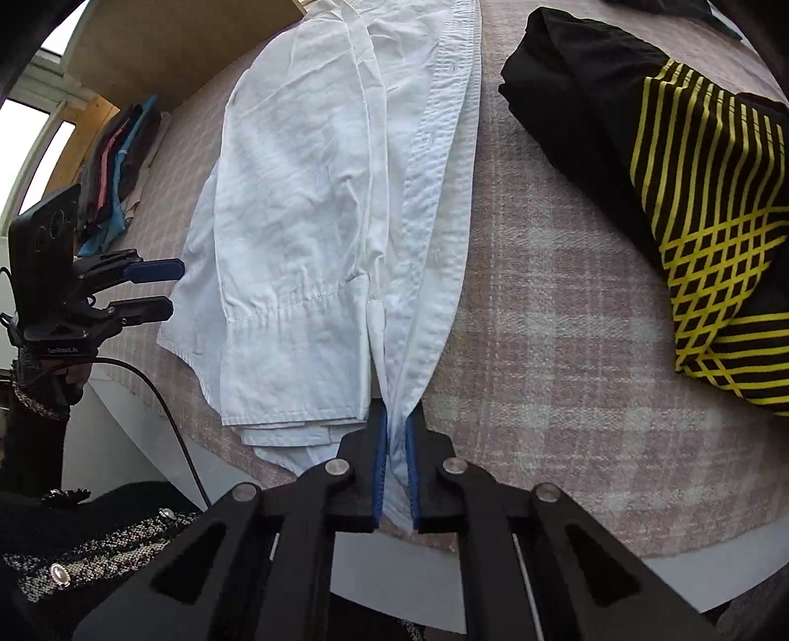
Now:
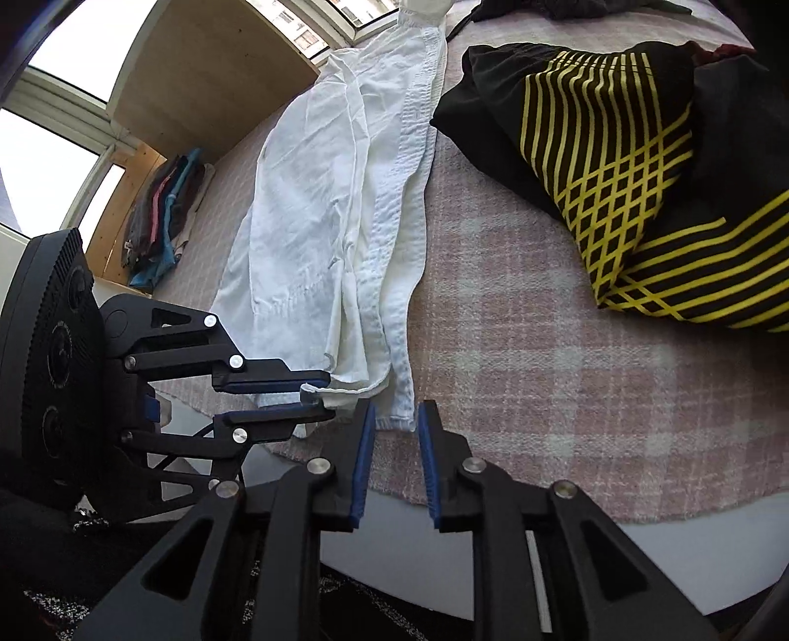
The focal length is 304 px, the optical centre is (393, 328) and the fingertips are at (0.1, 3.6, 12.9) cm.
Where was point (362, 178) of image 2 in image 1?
[385, 149]
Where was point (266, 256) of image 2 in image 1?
[237, 236]
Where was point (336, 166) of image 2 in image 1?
[337, 122]
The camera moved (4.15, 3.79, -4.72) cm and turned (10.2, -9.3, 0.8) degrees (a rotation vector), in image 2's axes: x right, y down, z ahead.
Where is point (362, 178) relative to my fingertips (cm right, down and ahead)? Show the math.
Match in image 1: (385, 149)
Lens distortion: noticeable, but triangulation still works here
Corrected for the turn = (385, 149) rotated by (-10.2, 9.3, -0.8) degrees = (431, 214)
Shift in x = 431 - 362 = 69 px
Pixels from centre = 431 - 393 = 38 px
Depth = (focal length · move right - pixels from centre · move ahead) / shift = (304 · 4.15 - 38 · (-4.72)) / 69 = (1261.6 - (-179.36)) / 69 = 1440.96 / 69 = 20.9 cm
Right of the camera ≈ -2.3 cm
Down from the camera ≈ -11.3 cm
Offset = (right, down, depth) - fingertips = (-2.3, -11.3, 20.9) - (0.1, 3.6, 12.9) = (-2.4, -14.9, 8.0) cm
If I closed now, would that point be between the fingertips? no
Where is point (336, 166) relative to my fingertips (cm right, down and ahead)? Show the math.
Match in image 1: (337, 122)
Lens distortion: noticeable, but triangulation still works here
Corrected for the turn = (337, 122) rotated by (-10.2, 9.3, -0.8) degrees = (388, 196)
Shift in x = 388 - 336 = 52 px
Pixels from centre = 388 - 393 = -5 px
Depth = (focal length · move right - pixels from centre · move ahead) / shift = (304 · 4.15 - (-5) · (-4.72)) / 52 = (1261.6 - 23.6) / 52 = 1238 / 52 = 23.8 cm
Right of the camera ≈ -5.0 cm
Down from the camera ≈ -14.2 cm
Offset = (right, down, depth) - fingertips = (-5.0, -14.2, 23.8) - (0.1, 3.6, 12.9) = (-5.1, -17.8, 10.9) cm
If I closed now, would that point be between the fingertips? no
